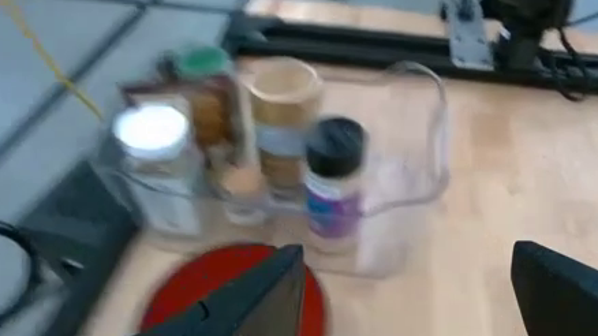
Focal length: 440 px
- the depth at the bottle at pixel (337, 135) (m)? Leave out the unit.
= 0.310
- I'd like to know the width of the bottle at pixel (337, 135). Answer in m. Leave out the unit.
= 0.041
